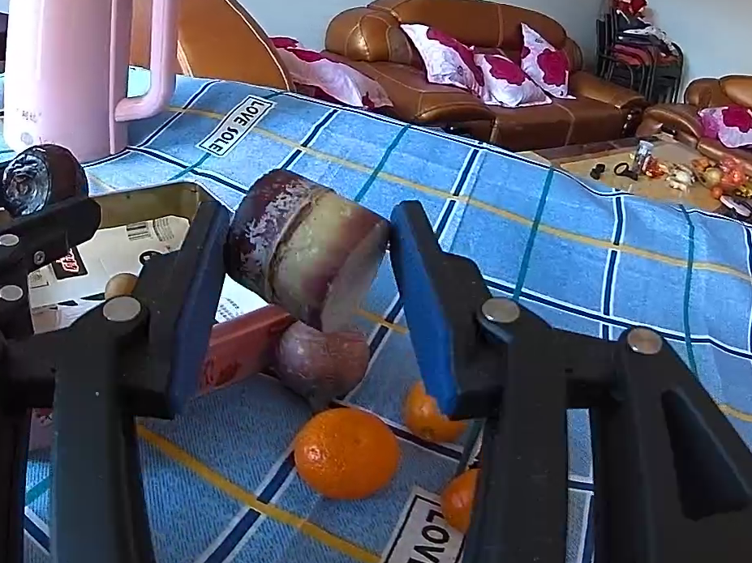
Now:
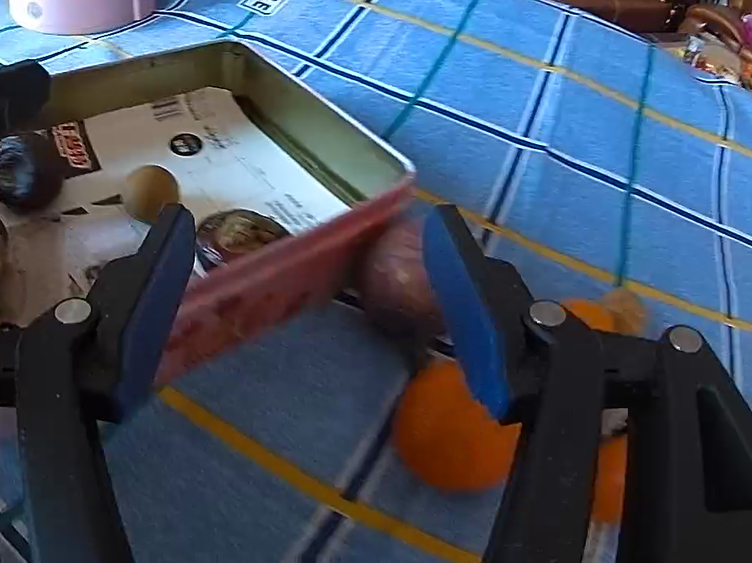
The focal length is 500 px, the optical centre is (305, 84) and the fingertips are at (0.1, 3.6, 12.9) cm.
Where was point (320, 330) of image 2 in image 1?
[245, 392]
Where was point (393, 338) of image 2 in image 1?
[301, 397]
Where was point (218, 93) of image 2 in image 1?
[178, 220]
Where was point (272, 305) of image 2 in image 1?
[212, 369]
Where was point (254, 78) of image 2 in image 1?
[205, 210]
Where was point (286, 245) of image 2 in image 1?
[227, 325]
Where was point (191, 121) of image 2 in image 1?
[156, 241]
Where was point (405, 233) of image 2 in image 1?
[313, 325]
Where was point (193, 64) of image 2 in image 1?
[159, 198]
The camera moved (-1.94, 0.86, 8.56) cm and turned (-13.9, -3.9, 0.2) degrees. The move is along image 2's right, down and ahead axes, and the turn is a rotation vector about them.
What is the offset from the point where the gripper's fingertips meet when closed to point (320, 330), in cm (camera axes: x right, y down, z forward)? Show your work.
Same point in image 1: (245, 392)
Lens distortion: too large to triangulate
Estimated depth ≈ 17.8 cm
Right of the camera ≈ 0.5 cm
Down from the camera ≈ 9.6 cm
Offset = (right, down, depth) − fingertips = (0.5, 9.6, 17.8) − (0.1, 3.6, 12.9) = (0.4, 6.0, 4.9) cm
Between the fingers? no
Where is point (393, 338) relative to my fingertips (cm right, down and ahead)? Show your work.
Same point in image 1: (301, 397)
Lens distortion: too large to triangulate
Estimated depth ≈ 17.6 cm
Right of the camera ≈ 3.4 cm
Down from the camera ≈ 10.0 cm
Offset = (right, down, depth) − fingertips = (3.4, 10.0, 17.6) − (0.1, 3.6, 12.9) = (3.3, 6.4, 4.7) cm
Between the fingers? no
